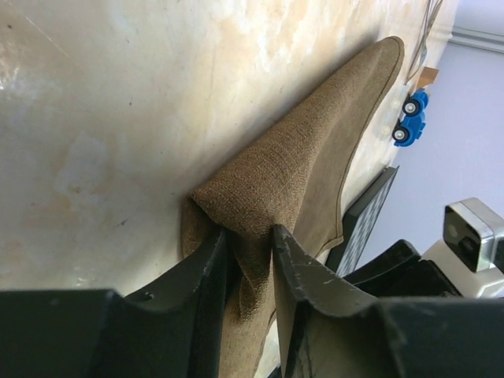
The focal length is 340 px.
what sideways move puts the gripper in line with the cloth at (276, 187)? 1 cm right or so.
